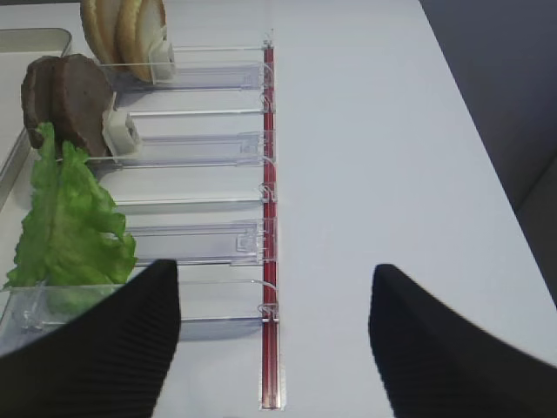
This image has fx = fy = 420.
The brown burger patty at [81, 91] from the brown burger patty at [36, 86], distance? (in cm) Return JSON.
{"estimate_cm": 3.0}

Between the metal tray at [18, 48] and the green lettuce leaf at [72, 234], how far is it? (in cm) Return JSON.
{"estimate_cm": 34.5}

